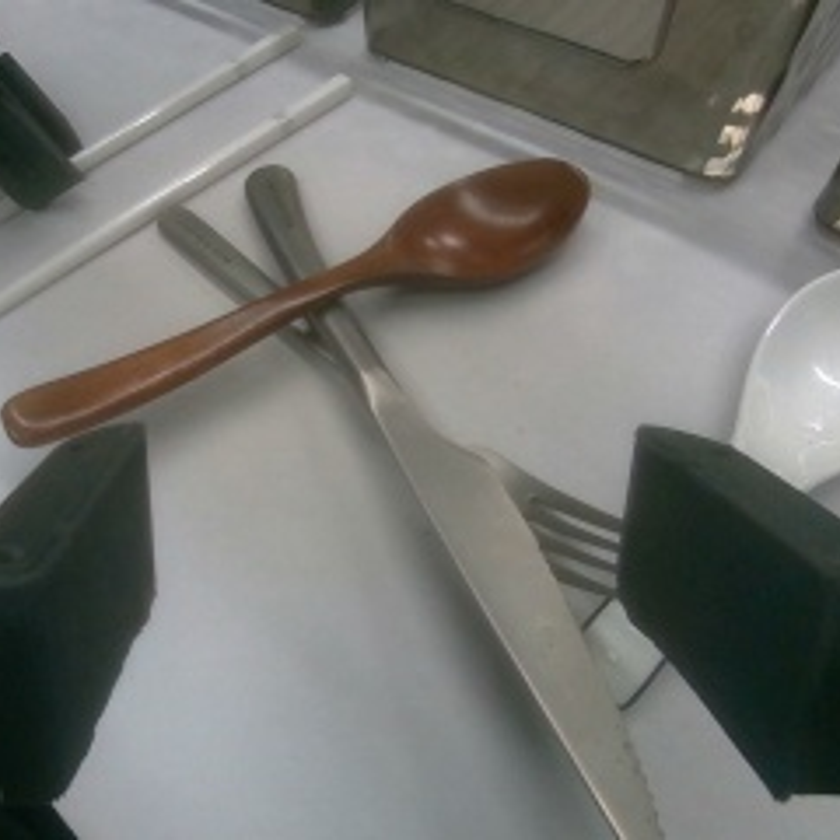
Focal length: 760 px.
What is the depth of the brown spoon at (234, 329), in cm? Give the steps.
Actual size ~ 17.7 cm
Edges: (6, 421), (588, 188)
Size in pixels = sqrt((588 - 6)**2 + (421 - 188)**2) = 627 px
Depth = focal length * actual size / size in pixels = 760 * 17.7 / 627 = 21.5 cm
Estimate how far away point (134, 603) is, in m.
0.094
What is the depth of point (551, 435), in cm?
20.2
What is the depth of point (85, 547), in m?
0.076
